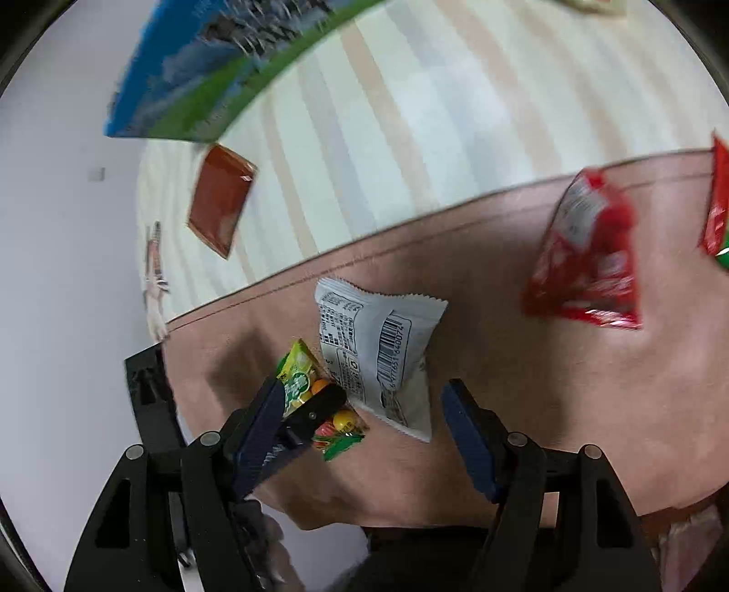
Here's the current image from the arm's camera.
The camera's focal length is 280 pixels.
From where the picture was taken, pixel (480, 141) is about 0.108 m away.
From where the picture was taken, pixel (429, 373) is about 0.157 m away.
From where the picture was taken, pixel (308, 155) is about 0.161 m away.
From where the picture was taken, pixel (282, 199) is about 0.180 m away.
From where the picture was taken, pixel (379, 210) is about 0.144 m away.
